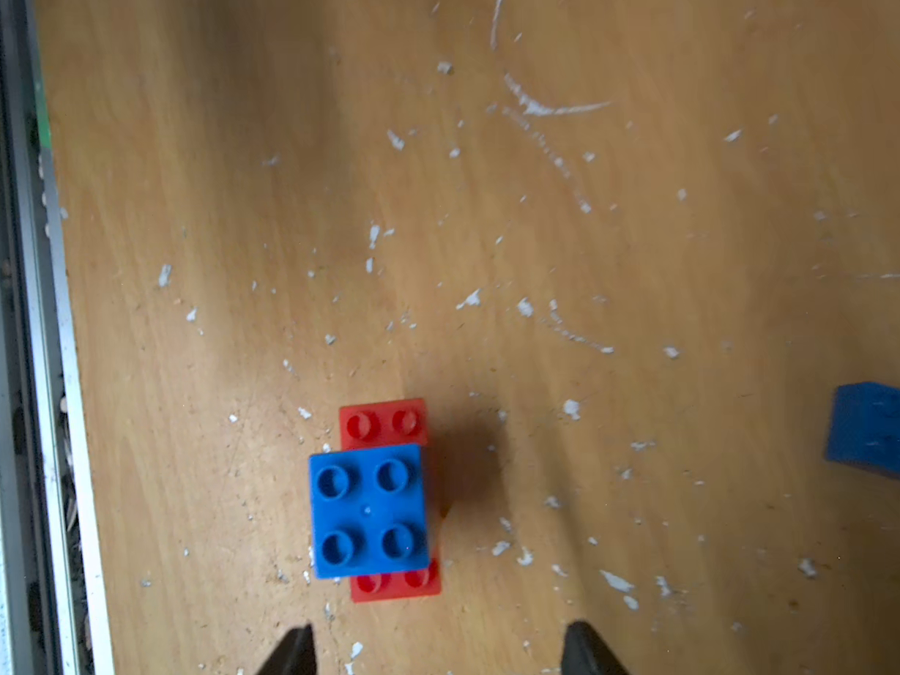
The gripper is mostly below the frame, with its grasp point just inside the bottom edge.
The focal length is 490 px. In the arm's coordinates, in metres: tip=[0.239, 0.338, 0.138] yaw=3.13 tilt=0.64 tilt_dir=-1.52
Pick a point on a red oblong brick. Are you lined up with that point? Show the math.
Red oblong brick: at (383, 424)
Where the gripper would land if it went straight down: (440, 545)
Error right in the picture ~ -0.020 m
Error up in the picture ~ 0.047 m
Picture right, in the arm's axes = (cos(yaw), sin(yaw)) = (cos(3.13), sin(3.13)) = (-1.000, 0.012)
Picture up, in the arm's axes = (-sin(yaw), cos(yaw)) = (-0.012, -1.000)
Move = error right * picture right + error up * picture up = -0.020 * (-1.000, 0.012) + 0.047 * (-0.012, -1.000) = (0.019, -0.047) m
Target = tip + move = (0.239, 0.338) + (0.019, -0.047) = (0.258, 0.291) m
Length of the move = sqrt(0.019**2 + (-0.047)**2) = 0.051 m
Lined up (within 0.02 m)? 0.051 >= 0.02, so no
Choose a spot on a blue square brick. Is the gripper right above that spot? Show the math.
Blue square brick: at (369, 512)
Where the gripper would land if it went straight down: (440, 545)
Error right in the picture ~ -0.018 m
Error up in the picture ~ 0.022 m
Picture right, in the arm's axes = (cos(yaw), sin(yaw)) = (cos(3.13), sin(3.13)) = (-1.000, 0.012)
Picture up, in the arm's axes = (-sin(yaw), cos(yaw)) = (-0.012, -1.000)
Move = error right * picture right + error up * picture up = -0.018 * (-1.000, 0.012) + 0.022 * (-0.012, -1.000) = (0.018, -0.022) m
Target = tip + move = (0.239, 0.338) + (0.018, -0.022) = (0.257, 0.316) m
Length of the move = sqrt(0.018**2 + (-0.022)**2) = 0.028 m
Lined up (within 0.02 m)? 0.028 >= 0.02, so no
